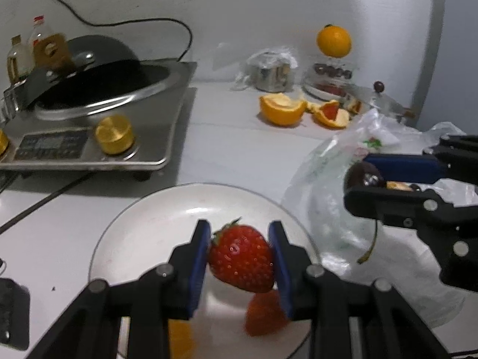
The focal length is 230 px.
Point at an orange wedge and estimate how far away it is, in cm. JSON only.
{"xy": [283, 111], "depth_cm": 38.5}
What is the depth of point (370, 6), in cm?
52.8
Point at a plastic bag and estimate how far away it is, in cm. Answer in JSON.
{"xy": [401, 258], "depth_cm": 19.6}
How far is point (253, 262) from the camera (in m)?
0.10
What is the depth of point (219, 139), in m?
0.37
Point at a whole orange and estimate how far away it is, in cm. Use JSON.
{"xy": [333, 40], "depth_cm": 47.2}
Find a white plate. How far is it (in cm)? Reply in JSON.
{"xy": [141, 238], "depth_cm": 19.3}
